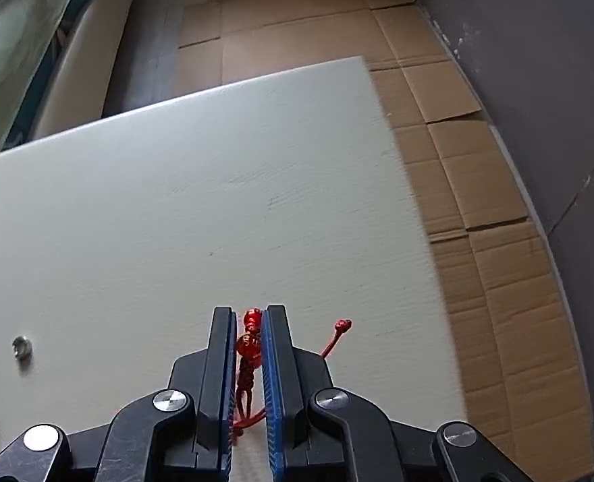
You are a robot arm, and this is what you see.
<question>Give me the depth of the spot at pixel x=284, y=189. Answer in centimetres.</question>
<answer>21.2 cm.</answer>
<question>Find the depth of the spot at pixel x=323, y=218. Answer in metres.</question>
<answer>0.200 m.</answer>
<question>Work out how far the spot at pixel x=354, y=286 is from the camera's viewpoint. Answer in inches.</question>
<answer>7.1 in.</answer>
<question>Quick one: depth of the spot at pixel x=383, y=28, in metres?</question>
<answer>0.933 m.</answer>
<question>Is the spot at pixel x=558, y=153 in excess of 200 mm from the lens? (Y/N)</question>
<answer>Y.</answer>
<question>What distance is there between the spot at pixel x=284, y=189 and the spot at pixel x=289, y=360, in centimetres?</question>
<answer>13.0 cm.</answer>
